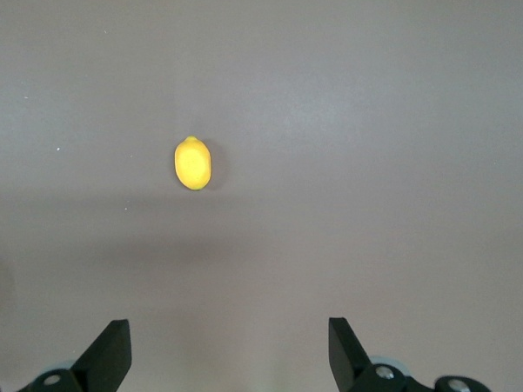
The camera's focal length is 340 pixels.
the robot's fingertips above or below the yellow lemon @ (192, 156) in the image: Below.
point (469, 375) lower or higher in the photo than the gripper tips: Lower.
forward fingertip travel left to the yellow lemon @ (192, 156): 40 cm.
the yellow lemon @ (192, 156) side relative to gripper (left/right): Left.
